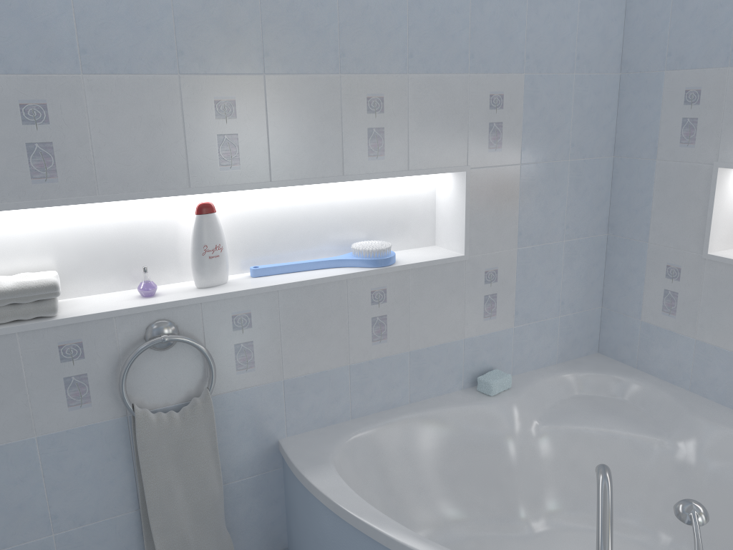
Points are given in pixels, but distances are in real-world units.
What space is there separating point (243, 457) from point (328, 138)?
1110mm

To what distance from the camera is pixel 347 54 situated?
79.5 inches

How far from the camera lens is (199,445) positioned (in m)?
2.01

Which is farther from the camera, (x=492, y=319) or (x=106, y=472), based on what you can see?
(x=492, y=319)

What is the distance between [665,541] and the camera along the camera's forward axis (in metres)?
2.25

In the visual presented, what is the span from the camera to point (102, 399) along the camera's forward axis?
190cm

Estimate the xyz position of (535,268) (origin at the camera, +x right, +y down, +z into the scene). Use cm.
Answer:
(70, -2, 261)

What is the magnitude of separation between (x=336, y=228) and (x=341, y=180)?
288 mm

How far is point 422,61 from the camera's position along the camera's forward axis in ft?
7.05

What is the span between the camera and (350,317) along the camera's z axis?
88.4 inches

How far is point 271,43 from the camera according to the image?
190cm

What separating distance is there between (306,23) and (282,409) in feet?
4.16

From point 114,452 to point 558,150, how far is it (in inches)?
76.5

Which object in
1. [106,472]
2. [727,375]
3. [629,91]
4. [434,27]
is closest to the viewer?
[106,472]

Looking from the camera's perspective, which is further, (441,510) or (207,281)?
(441,510)

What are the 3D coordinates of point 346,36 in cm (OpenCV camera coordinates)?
(-6, -75, 200)

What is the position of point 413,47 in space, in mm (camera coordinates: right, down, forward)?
(157, -760, 2123)

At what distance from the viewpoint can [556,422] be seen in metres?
2.47

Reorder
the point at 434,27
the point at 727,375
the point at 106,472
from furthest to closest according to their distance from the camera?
the point at 727,375
the point at 434,27
the point at 106,472

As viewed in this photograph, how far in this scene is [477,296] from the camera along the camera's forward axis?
249cm

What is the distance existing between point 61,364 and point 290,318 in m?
0.70

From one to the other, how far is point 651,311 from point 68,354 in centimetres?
218
